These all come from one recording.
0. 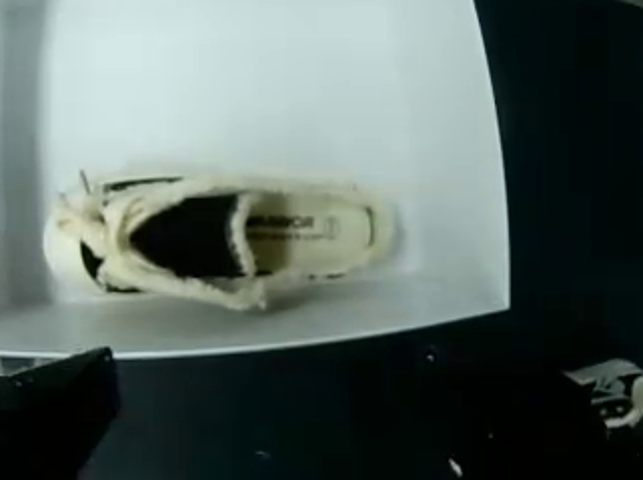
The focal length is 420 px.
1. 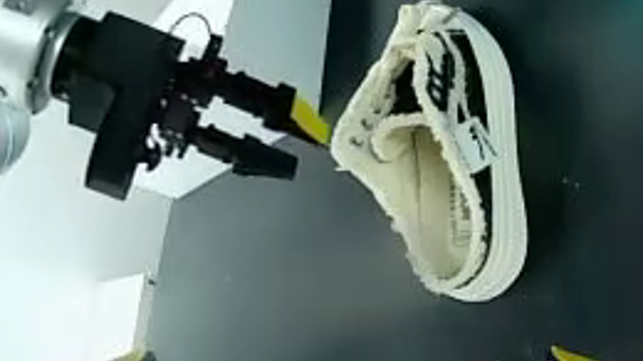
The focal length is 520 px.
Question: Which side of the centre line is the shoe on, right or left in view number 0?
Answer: Left

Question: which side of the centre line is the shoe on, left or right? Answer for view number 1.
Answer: Right

